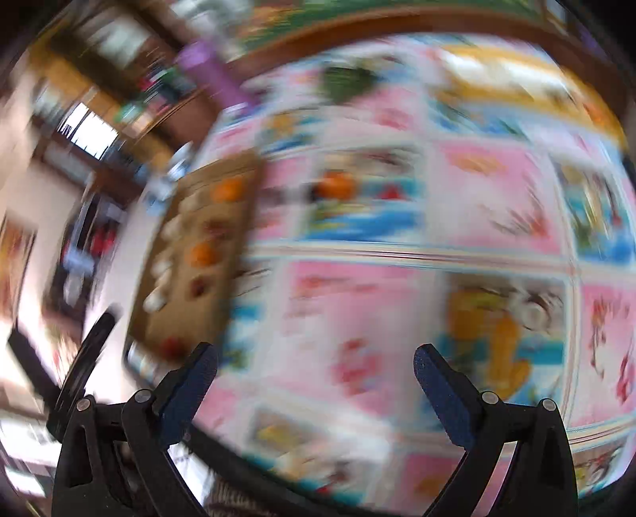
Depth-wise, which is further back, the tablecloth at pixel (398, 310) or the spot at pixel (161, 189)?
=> the spot at pixel (161, 189)
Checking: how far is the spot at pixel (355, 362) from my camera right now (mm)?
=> 188 mm
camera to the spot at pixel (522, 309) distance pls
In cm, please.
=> 14.0 cm
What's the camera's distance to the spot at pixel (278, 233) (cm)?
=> 27.1 cm
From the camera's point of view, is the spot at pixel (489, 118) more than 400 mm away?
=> no
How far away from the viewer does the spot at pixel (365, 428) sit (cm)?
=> 16.4 cm
